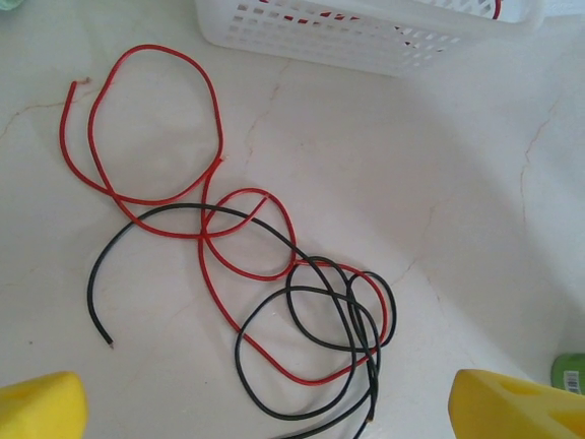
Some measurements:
Input: Please state the horizontal and vertical adjustment that aligns the gripper's axis with the white basket seen at (392, 38). [centimeters]
Output: Right: 9.0cm; up: 8.1cm
Input: What's the approach-axis offset to the white basket seen at (392, 38) from the fingertips? [centimeters]
Output: 24.8cm
Input: Based on this wrist cam shot, is the green can seen at (568, 370) left of where the TCP is now?
Output: No
Input: After a 30cm push forward along its pointing axis, is the end effector still shy of the green can seen at (568, 370)?
Output: No
